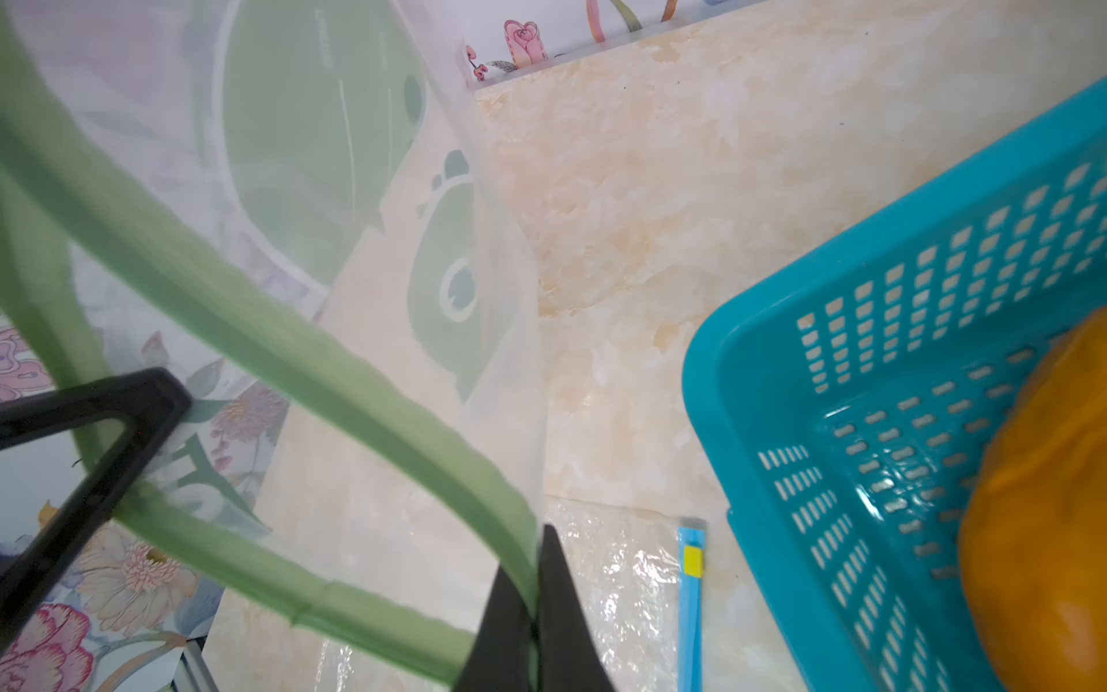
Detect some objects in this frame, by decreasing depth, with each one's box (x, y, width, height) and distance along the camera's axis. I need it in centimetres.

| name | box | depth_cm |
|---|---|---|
| clear plastic bag | [204, 498, 476, 194] | 24.4 |
| teal plastic basket | [683, 80, 424, 612] | 20.4 |

